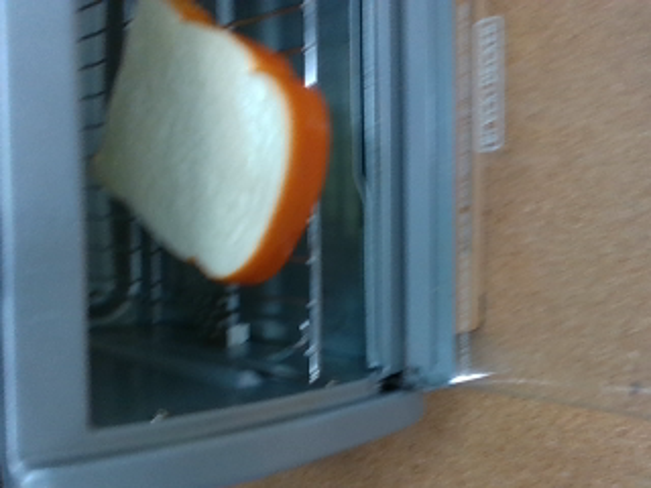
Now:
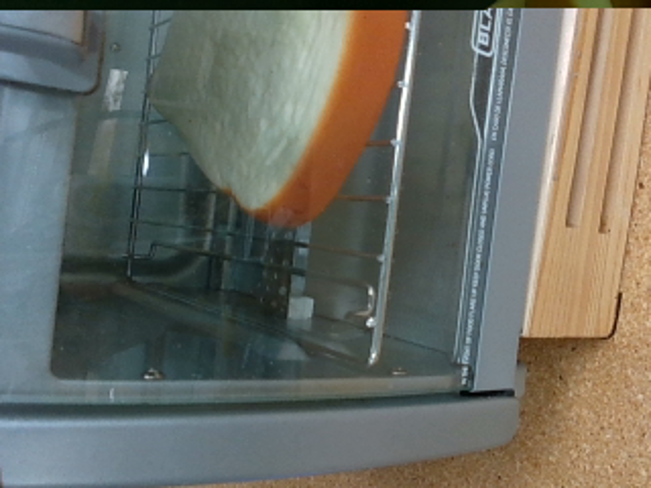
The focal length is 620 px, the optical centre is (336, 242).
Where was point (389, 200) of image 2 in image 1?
[311, 261]
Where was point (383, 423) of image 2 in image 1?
[328, 423]
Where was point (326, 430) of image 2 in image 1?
[290, 435]
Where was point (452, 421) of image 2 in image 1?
[376, 412]
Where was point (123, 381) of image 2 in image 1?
[141, 426]
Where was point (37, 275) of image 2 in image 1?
[72, 360]
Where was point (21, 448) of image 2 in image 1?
out of view
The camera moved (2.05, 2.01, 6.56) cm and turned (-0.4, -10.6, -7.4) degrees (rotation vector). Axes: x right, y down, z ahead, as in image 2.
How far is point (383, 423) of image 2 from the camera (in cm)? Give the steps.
Match in image 1: (328, 423)
Lens distortion: small
With the camera's turn undone = (328, 423) rotated by (0.4, 10.6, 7.4) degrees = (420, 425)
Shift in x = 420 - 383 = 37 px
Pixels from centre = 420 - 336 = 84 px
Depth = (focal length * move right - pixels from centre * move ahead) / shift = (620 * 2.05 - 84 * 6.56) / 37 = (1271 - 551.04) / 37 = 719.96 / 37 = 19.5 cm
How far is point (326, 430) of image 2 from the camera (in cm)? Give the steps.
Match in image 1: (290, 435)
Lens distortion: small
With the camera's turn undone = (290, 435) rotated by (0.4, 10.6, 7.4) degrees = (380, 430)
Shift in x = 380 - 326 = 54 px
Pixels from centre = 380 - 336 = 44 px
Depth = (focal length * move right - pixels from centre * move ahead) / shift = (620 * 2.05 - 44 * 6.56) / 54 = (1271 - 288.64) / 54 = 982.36 / 54 = 18.2 cm
